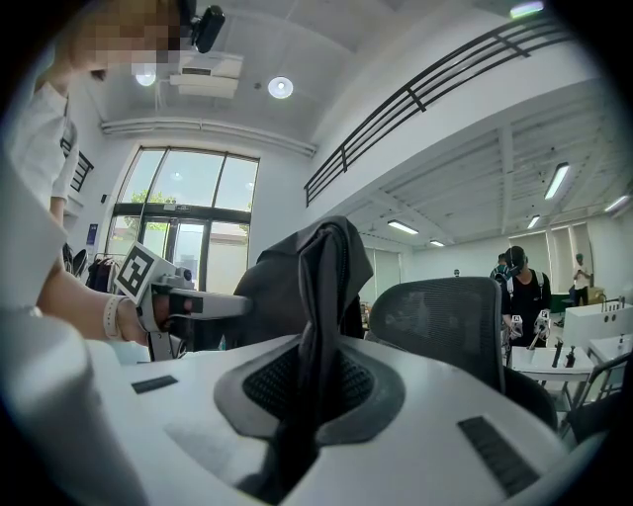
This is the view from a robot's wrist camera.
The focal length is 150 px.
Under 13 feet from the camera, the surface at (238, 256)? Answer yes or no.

yes

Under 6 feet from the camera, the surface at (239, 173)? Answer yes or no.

no

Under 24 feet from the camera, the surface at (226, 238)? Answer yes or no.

yes

